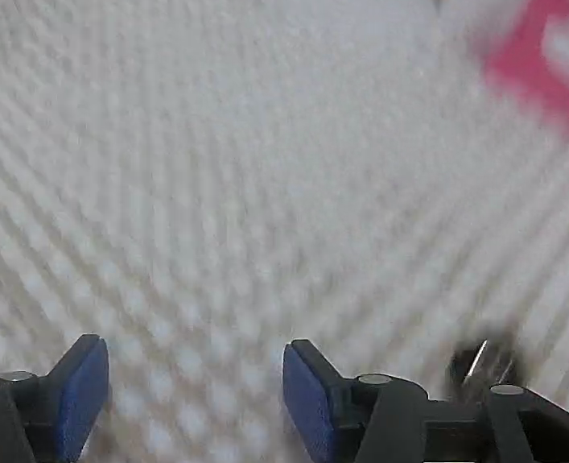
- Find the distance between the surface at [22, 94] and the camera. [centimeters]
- 25.0 centimeters, roughly.
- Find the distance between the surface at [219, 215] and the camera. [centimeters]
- 22.4 centimeters, roughly.
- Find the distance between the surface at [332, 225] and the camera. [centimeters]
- 22.9 centimeters, roughly.
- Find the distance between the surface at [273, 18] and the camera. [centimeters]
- 32.7 centimeters, roughly.
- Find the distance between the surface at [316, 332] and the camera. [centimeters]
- 19.6 centimeters, roughly.
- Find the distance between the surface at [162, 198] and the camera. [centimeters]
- 22.6 centimeters, roughly.
